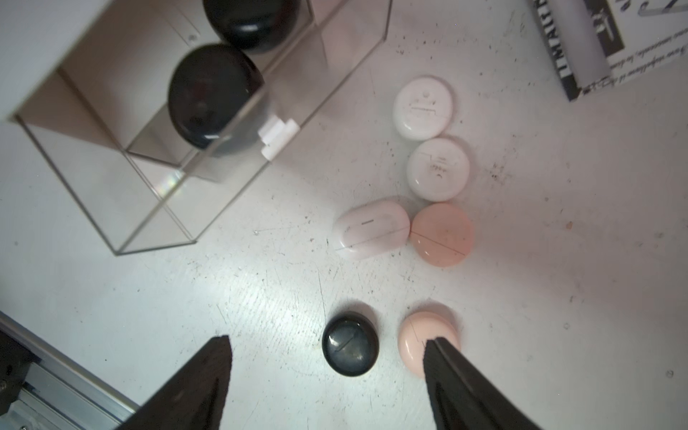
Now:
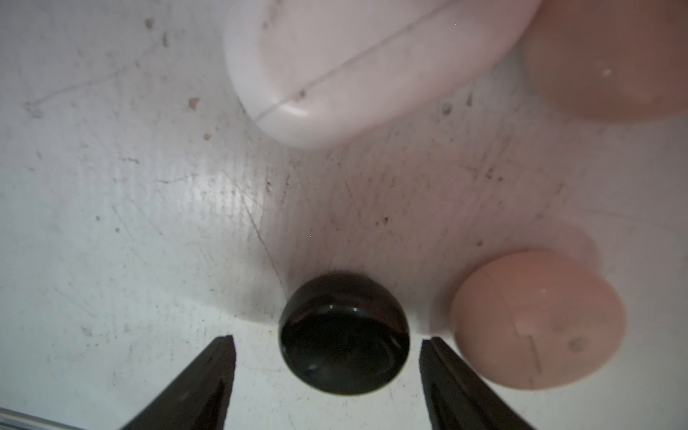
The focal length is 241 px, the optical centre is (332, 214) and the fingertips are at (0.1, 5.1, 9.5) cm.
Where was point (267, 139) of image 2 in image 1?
[334, 255]
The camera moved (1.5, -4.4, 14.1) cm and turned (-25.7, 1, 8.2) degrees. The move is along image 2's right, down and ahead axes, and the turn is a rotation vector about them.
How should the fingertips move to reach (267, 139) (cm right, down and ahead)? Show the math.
Match in image 1: (334, 255)
Lens distortion: small
With the camera's turn undone = (334, 255) rotated by (25.7, -1, -8.2) degrees = (328, 145)
Parallax in x = 328 - 267 = 61 px
Pixels from centre = 328 - 332 = -4 px
Depth = (focal length * move right - pixels from centre * move ahead) / parallax = (241 * 1.5 - (-4) * 14.1) / 61 = (361.5 - (-56.4)) / 61 = 417.9 / 61 = 6.9 cm
Right of the camera = (x - centre x) * depth / focal length = (267 - 332) * 6.9 / 241 = -1.9 cm
Down from the camera = (y - centre y) * depth / focal length = (139 - 214) * 6.9 / 241 = -2.1 cm
Offset = (right, down, depth) - fingertips = (-1.9, -2.1, 6.9) - (0.1, 5.1, 9.5) = (-2.0, -7.2, -2.6) cm
Between the fingers? no
